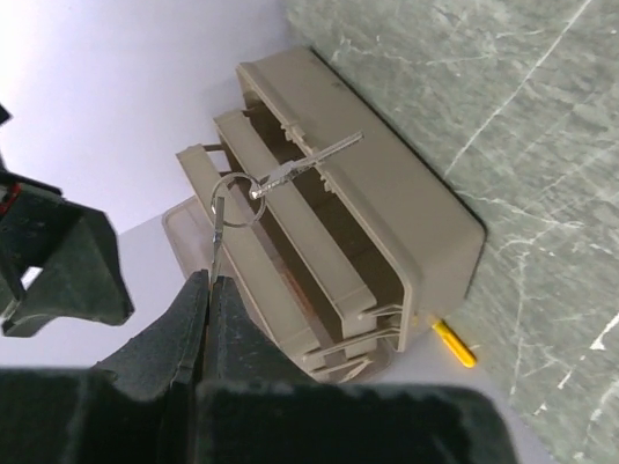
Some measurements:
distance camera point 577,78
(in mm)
around 355 mm
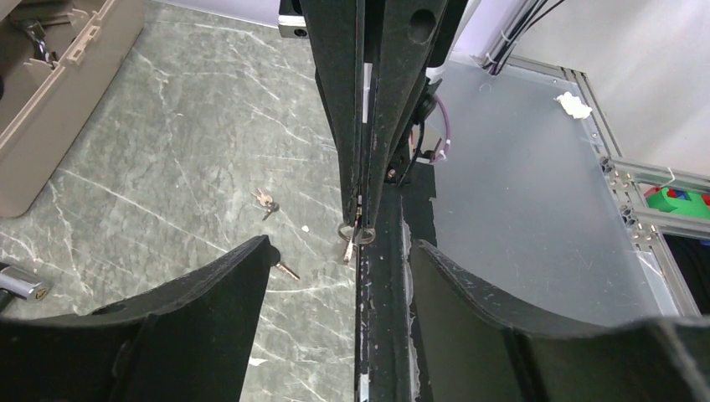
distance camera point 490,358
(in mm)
around 61 mm
